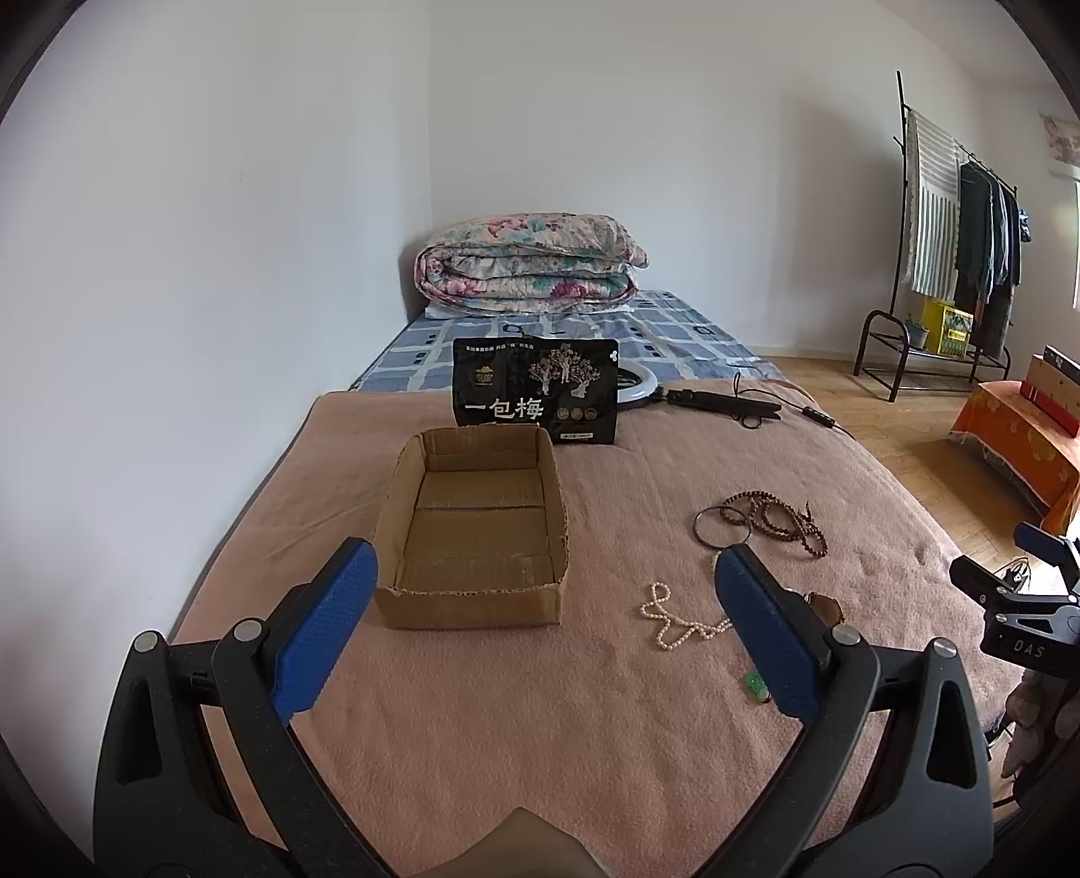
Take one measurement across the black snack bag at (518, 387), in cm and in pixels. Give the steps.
True size ≈ 23.2 cm
Endpoints: (453, 385), (616, 392)
Size in the image = √((616 - 453)² + (392 - 385)²) = 163 px
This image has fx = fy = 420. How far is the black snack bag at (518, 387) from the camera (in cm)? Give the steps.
Distance from the camera = focal length · true size / size in the image = 420 · 23.2 / 163 = 59.8 cm
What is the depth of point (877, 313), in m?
1.495
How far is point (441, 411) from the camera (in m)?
0.695
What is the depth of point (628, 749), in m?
0.233
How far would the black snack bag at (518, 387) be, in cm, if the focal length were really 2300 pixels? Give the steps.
Distance from the camera = focal length · true size / size in the image = 2300 · 23.2 / 163 = 327.4 cm
